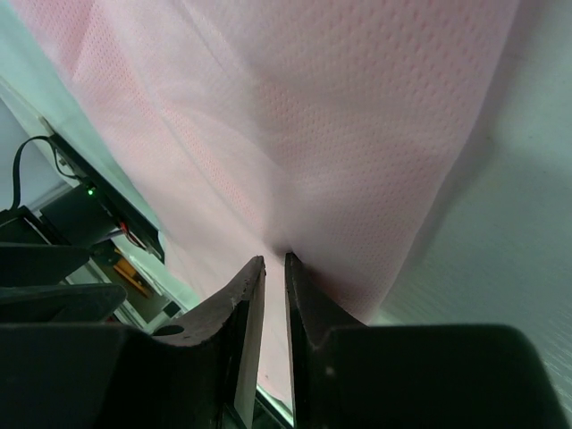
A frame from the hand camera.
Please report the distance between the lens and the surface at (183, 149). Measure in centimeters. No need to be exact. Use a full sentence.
The estimated depth of the surface at (183, 149) from the camera is 15 centimeters.

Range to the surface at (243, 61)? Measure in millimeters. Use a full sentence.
In camera coordinates, the surface at (243, 61) has a depth of 87 millimeters.

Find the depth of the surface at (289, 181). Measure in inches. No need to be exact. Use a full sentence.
The estimated depth of the surface at (289, 181) from the camera is 4 inches.

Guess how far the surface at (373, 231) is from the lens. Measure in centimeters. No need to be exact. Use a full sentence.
The estimated depth of the surface at (373, 231) from the camera is 10 centimeters.

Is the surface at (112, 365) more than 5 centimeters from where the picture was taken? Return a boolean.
False

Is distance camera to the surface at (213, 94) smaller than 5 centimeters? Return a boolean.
False

